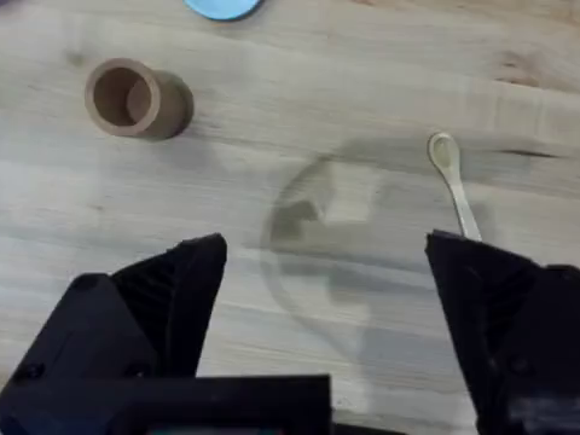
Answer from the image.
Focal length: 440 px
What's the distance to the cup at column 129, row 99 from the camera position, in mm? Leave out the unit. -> 403
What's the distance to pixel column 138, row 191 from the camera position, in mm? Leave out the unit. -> 407
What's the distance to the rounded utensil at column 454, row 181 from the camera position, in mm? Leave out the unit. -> 383
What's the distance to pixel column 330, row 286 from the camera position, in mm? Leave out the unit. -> 405
